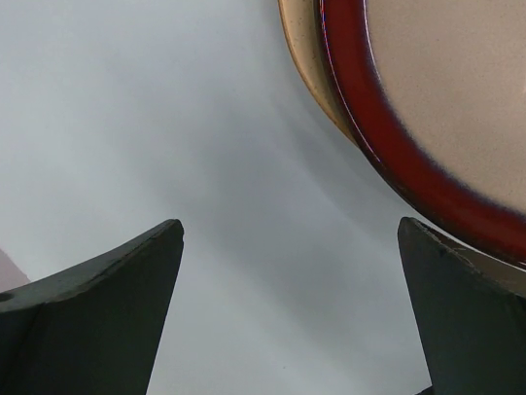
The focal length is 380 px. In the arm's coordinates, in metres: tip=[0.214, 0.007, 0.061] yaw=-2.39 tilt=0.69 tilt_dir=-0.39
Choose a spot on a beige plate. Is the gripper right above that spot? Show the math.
Beige plate: at (298, 11)
Spot straight below the gripper: (322, 193)
Gap right in the image ≈ -0.004 m
Gap up in the image ≈ 0.083 m
Image right, in the arm's axes = (cos(yaw), sin(yaw)) = (cos(-2.39), sin(-2.39)) = (-0.731, -0.683)
Image up, in the arm's axes = (-sin(yaw), cos(yaw)) = (0.683, -0.731)
Move = gap right * image right + gap up * image up = -0.004 * (-0.731, -0.683) + 0.083 * (0.683, -0.731) = (0.060, -0.058) m
New position = tip + move = (0.214, 0.007) + (0.060, -0.058) = (0.274, -0.051) m
Distance to move = sqrt(0.060^2 + (-0.058)^2) = 0.083 m
Lined up (within 0.02 m)? 0.083 >= 0.02, so no
